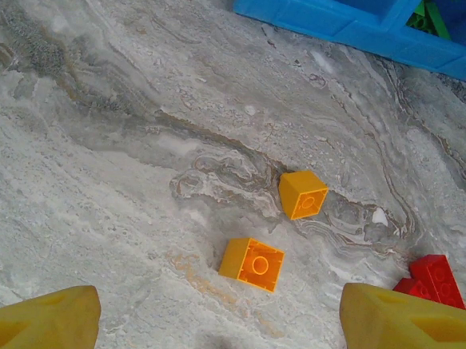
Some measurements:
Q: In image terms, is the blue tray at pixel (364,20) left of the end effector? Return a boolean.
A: false
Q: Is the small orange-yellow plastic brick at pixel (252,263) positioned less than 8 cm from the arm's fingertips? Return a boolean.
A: false
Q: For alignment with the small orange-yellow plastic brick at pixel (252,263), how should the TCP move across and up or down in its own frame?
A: right 2.5 cm and down 7.9 cm
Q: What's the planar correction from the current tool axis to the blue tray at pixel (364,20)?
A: right 13.8 cm and up 8.5 cm
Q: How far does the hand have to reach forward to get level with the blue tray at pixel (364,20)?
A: ~26.6 cm
